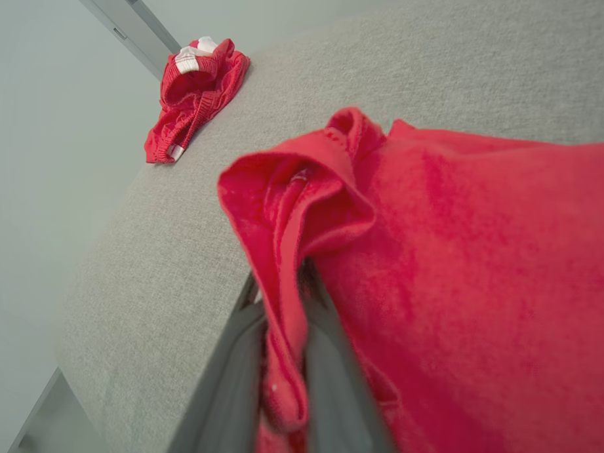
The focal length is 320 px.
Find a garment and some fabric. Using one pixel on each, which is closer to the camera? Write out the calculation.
Garment: at (206, 71), depth ≈ 36.3 cm
Fabric: at (532, 69), depth ≈ 17.8 cm
Comparison: 17.8 < 36.3
Closer: fabric
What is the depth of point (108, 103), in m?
0.888
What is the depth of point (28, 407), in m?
0.741
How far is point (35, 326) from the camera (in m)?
0.862
